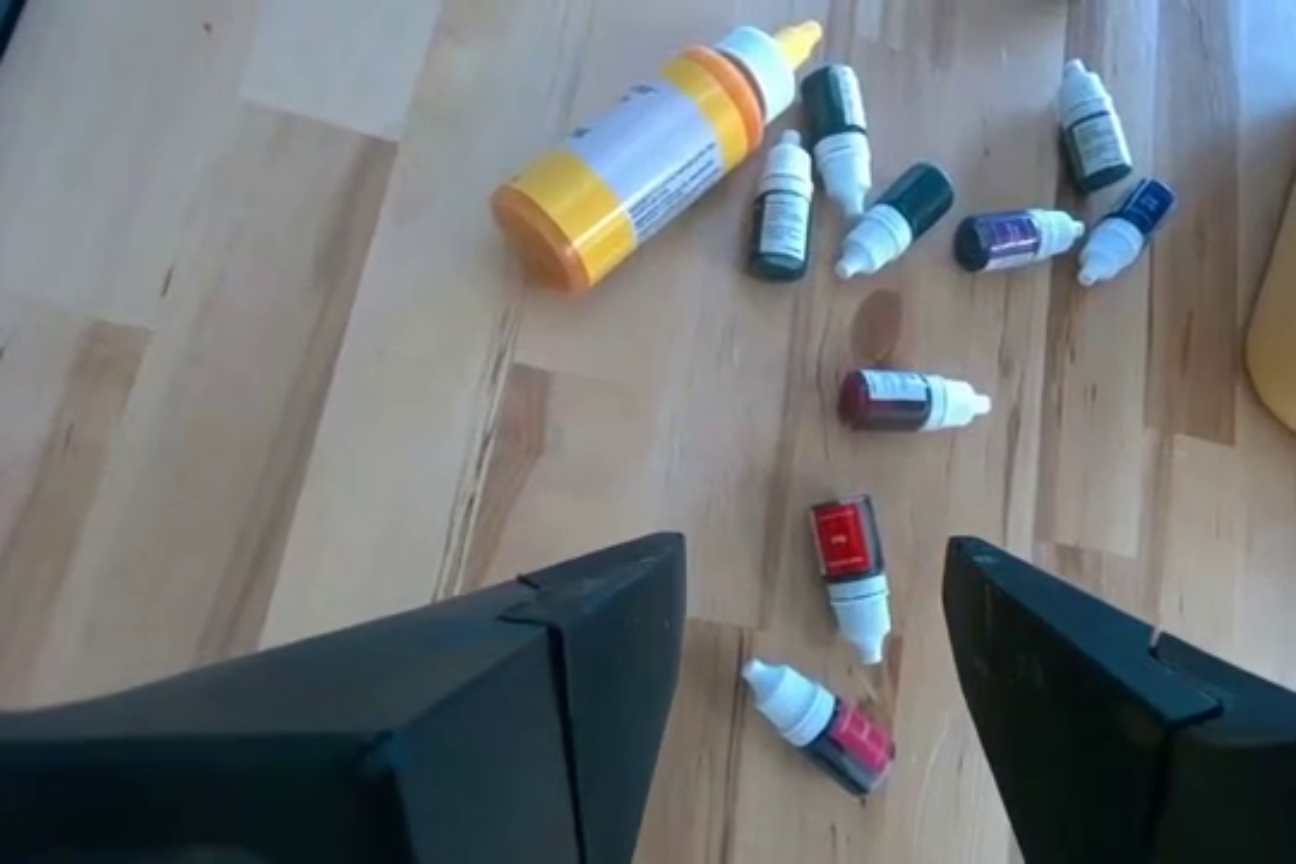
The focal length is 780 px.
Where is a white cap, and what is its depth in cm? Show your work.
Location: (798, 704)
Edges: (753, 661), (823, 730)
Size in the image = sqrt((823 - 753)^2 + (730 - 661)^2) = 98 px
True size ≈ 2.7 cm
Depth = focal length * true size / size in the image = 780 * 2.7 / 98 = 21.5 cm
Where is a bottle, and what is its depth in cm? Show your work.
Location: (637, 164)
Edges: (631, 92), (707, 191)
Size in the image = sqrt((707 - 631)^2 + (191 - 92)^2) = 125 px
True size ≈ 3.4 cm
Depth = focal length * true size / size in the image = 780 * 3.4 / 125 = 21.2 cm
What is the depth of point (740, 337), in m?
0.246
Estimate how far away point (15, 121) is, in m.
0.198
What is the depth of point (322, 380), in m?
0.209
